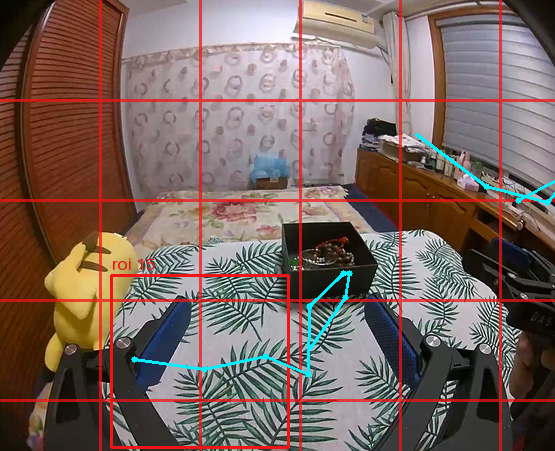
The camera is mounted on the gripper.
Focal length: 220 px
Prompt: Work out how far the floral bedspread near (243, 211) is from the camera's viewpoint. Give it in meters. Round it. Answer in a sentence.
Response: I'd say 1.23m.

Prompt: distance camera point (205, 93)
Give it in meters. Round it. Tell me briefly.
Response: About 1.70m from the camera.

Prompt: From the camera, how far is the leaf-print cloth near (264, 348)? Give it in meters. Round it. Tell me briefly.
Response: Maybe 0.23m.

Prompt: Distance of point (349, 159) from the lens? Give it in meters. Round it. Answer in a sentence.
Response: The depth is 2.25m.

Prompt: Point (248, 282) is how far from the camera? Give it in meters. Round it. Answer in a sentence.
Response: It's about 0.33m away.

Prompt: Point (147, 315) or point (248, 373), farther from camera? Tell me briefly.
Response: Point (147, 315).

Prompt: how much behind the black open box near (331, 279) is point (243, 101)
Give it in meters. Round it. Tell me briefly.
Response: Roughly 1.54m.

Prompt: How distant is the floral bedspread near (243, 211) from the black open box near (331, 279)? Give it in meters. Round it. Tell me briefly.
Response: approx 1.00m

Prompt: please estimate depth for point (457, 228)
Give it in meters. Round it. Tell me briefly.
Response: Somewhere near 1.05m.

